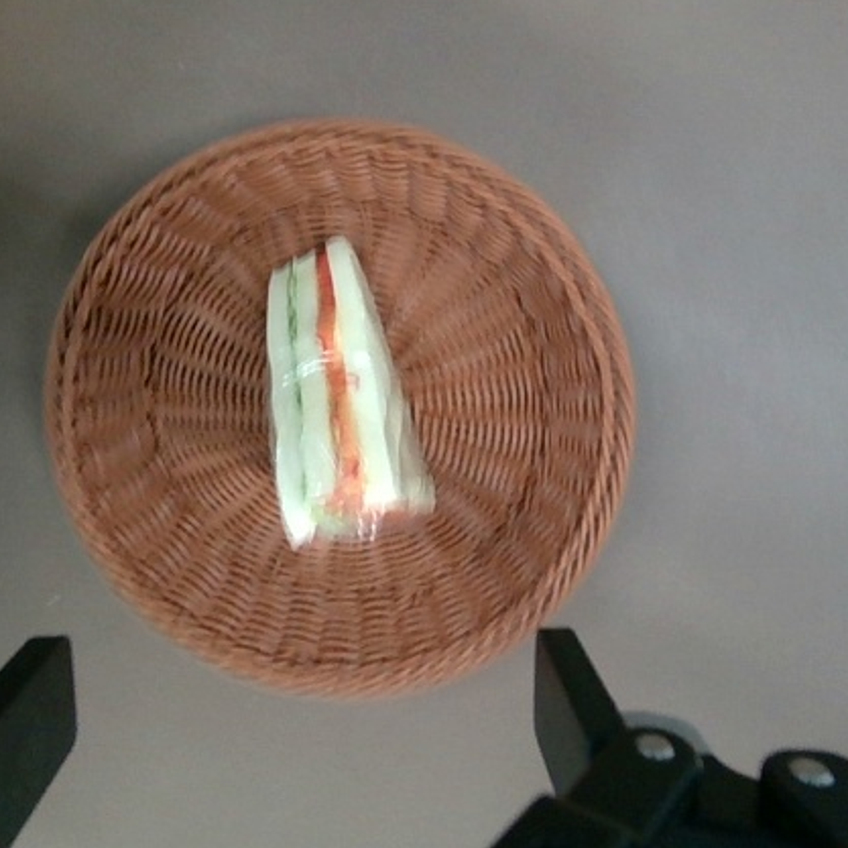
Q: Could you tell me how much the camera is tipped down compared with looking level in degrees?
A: 76
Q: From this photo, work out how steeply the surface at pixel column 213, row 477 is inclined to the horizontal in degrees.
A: 4
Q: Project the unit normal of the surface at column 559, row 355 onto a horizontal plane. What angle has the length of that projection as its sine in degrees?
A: 64
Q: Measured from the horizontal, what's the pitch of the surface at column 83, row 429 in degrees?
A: 57
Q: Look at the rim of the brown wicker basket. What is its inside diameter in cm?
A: 27
